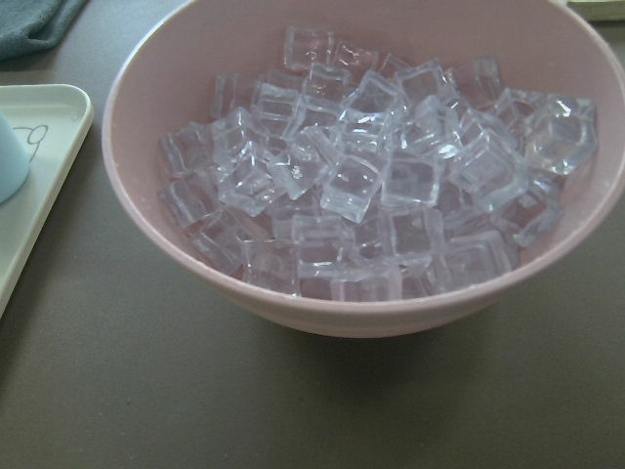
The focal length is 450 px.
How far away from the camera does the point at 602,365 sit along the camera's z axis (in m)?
0.207

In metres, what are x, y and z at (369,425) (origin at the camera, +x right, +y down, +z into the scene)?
(0.025, 0.083, 0.200)

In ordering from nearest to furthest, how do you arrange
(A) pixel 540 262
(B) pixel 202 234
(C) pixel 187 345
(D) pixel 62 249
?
(A) pixel 540 262
(B) pixel 202 234
(C) pixel 187 345
(D) pixel 62 249

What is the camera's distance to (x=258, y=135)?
0.693 feet

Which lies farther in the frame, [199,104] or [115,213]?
[115,213]

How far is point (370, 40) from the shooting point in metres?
0.252

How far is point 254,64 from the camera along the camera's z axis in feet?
0.813

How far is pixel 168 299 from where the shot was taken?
0.787 feet

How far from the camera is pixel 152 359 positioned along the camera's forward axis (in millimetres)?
223

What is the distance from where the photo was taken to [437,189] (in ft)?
0.605

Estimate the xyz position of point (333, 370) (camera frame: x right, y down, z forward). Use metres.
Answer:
(0.010, 0.063, 0.214)

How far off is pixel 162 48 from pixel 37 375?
168 mm

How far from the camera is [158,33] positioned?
0.670ft

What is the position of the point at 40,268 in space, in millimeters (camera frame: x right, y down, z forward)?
(-154, 17, 256)

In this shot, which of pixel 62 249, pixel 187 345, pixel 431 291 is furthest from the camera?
pixel 62 249

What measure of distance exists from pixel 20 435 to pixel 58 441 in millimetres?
19

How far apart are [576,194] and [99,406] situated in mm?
224

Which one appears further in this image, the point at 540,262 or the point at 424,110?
the point at 424,110

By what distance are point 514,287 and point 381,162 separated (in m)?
0.083

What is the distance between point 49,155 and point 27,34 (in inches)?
5.22

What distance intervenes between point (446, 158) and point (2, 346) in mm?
237

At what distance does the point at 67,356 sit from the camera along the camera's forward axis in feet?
0.743

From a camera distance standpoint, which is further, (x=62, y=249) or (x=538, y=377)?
(x=62, y=249)
